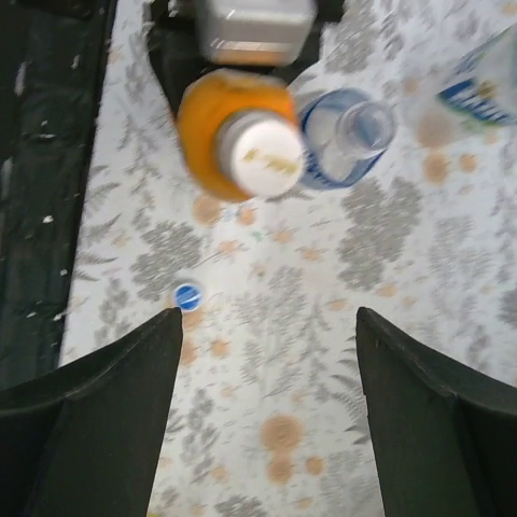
[INFO] tool tip to the orange bottle at (236, 123) along axis: 3in.
[INFO] tool tip to the blue label at (189, 295) along axis: 6in.
[INFO] the orange bottle at (236, 123) lateral side: Left.
[INFO] left or right the blue label at (189, 295): Left.
